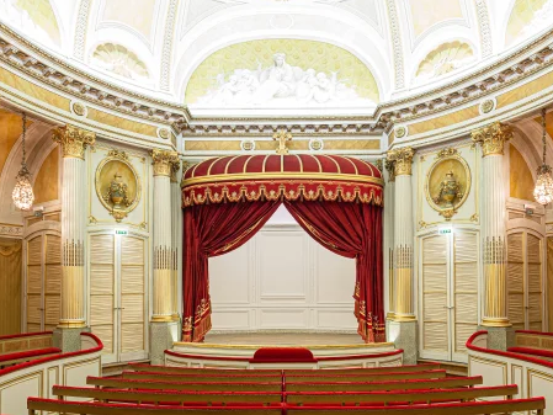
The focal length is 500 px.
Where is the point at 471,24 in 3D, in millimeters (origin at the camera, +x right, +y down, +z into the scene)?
(4086, -3843, 10710)

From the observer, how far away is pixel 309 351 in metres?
9.59

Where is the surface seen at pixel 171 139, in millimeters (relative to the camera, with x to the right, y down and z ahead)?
(-2505, -1613, 12226)

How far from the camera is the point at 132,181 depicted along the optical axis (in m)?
11.6

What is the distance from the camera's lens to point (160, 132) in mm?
12018

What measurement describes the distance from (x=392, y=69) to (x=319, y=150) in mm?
2624

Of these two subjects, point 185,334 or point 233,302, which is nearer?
point 185,334

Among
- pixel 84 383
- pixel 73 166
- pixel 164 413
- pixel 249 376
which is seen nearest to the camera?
pixel 164 413

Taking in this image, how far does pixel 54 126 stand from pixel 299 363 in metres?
6.65

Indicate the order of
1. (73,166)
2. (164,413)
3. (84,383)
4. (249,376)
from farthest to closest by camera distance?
(73,166) > (84,383) > (249,376) > (164,413)

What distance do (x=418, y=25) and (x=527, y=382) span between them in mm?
8213

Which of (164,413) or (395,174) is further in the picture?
(395,174)

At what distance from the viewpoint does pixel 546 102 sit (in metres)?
8.68

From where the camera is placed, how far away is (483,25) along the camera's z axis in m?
10.3

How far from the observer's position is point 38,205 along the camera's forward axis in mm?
11420

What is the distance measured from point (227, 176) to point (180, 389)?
20.7 feet

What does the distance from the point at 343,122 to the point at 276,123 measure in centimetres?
168

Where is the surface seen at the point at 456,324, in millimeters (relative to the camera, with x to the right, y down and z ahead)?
(3879, 2525, 10704)

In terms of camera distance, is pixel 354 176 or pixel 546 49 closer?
pixel 546 49

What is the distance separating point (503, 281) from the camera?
31.5ft

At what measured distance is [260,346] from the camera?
33.0 feet

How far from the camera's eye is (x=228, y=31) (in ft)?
43.9

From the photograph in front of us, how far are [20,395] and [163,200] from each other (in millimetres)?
5763
